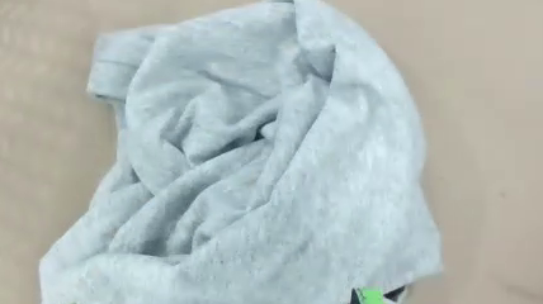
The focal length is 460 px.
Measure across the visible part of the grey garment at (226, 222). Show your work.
True size ≈ 18.3 cm
Endpoints: (97, 190), (432, 274)
Size in the image = √((432 - 97)² + (274 - 190)²) = 345 px
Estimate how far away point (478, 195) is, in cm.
25.1
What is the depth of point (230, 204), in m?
0.20
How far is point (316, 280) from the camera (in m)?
0.19
